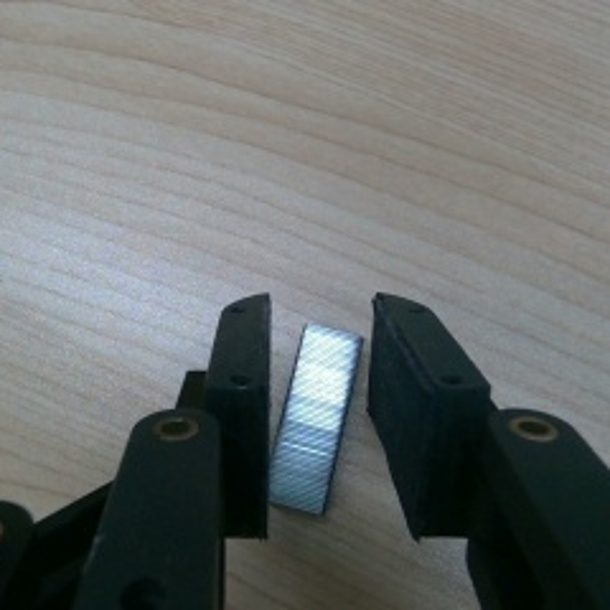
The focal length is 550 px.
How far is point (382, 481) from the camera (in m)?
0.110
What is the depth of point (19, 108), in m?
0.141
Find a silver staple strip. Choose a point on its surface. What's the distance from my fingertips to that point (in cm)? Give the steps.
Where the fingertips would meet: at (319, 337), depth: about 11.2 cm
Silver staple strip: at (326, 362), depth: about 11.0 cm
Forward = object depth - fingertip depth = 11.0 - 11.2 = -0.2 cm
Right of the fingertips: about 0.1 cm
Down from the fingertips: about 0.5 cm
Distance = sqrt(forward^2 + right^2 + down^2) = sqrt((-0.2)^2 + 0.1^2 + 0.5^2) = 0.5 cm
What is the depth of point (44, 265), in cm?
12.7
